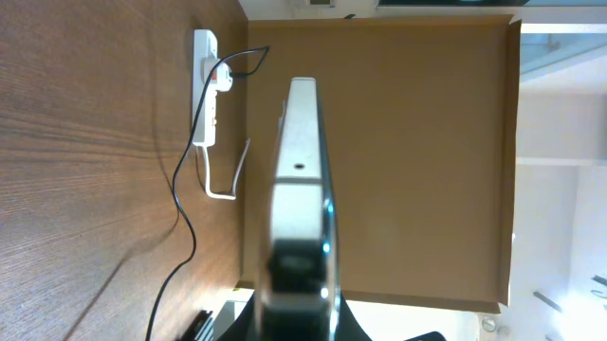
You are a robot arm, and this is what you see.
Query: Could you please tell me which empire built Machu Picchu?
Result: The Inca Empire
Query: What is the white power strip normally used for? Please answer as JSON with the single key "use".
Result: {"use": "supplying electricity to several devices from one outlet"}
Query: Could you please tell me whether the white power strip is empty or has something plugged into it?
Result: The power strip has something plugged into it.
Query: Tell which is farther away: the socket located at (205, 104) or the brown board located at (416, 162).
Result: brown board
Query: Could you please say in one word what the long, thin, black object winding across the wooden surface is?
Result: Cable
